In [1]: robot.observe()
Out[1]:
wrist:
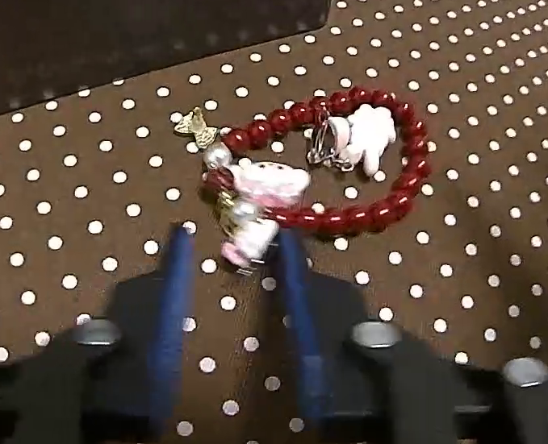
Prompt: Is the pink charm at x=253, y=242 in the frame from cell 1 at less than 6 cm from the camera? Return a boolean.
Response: false

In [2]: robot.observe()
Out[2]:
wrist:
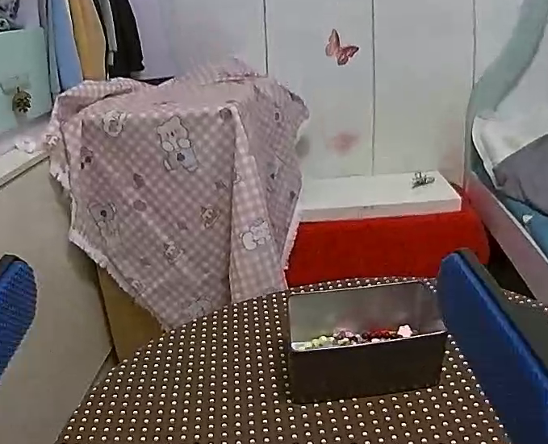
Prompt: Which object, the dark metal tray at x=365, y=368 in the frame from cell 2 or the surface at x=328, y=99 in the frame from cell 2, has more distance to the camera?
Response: surface at x=328, y=99 in the frame from cell 2

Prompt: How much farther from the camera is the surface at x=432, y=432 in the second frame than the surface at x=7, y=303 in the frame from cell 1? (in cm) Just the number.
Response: 27.9

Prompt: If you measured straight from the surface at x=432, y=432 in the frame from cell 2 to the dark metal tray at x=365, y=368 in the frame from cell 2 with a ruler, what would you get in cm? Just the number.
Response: 8.8

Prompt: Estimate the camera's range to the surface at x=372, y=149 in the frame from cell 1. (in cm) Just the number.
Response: 14.8

